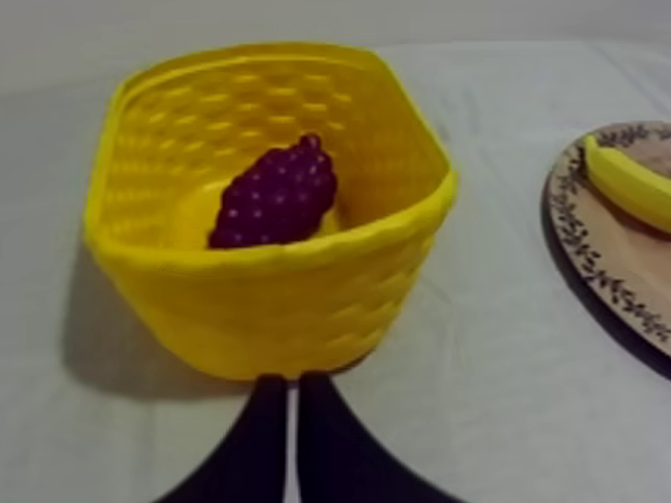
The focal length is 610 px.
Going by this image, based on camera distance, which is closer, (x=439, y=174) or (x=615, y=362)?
(x=439, y=174)

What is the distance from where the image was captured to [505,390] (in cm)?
34.2

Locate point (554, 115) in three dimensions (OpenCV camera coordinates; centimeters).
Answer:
(22.4, -13.9, 58.0)

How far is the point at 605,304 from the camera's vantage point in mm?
373

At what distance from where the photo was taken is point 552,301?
39.4 centimetres

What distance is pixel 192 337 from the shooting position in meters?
0.308

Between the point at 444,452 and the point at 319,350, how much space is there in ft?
0.291

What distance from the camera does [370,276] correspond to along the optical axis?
29.3 cm

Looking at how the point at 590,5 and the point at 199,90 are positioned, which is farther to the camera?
the point at 590,5

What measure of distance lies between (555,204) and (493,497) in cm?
24.5

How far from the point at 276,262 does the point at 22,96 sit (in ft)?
1.815

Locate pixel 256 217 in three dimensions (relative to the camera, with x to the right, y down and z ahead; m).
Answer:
(-0.052, -0.023, 0.395)

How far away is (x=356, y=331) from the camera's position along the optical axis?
0.326 metres

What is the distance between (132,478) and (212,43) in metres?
0.518

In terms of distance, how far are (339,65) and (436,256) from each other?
0.157 metres

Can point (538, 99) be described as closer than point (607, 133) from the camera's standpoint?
No

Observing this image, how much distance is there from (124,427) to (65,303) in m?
0.120

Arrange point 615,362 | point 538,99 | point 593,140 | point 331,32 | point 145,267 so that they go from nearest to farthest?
point 145,267, point 615,362, point 593,140, point 538,99, point 331,32

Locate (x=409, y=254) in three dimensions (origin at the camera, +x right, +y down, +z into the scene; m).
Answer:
(0.037, 0.002, 0.302)

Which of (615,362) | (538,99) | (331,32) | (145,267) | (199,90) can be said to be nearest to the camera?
(145,267)

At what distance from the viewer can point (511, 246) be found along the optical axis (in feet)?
1.429

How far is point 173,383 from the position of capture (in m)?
0.346

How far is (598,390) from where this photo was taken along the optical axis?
1.109 feet
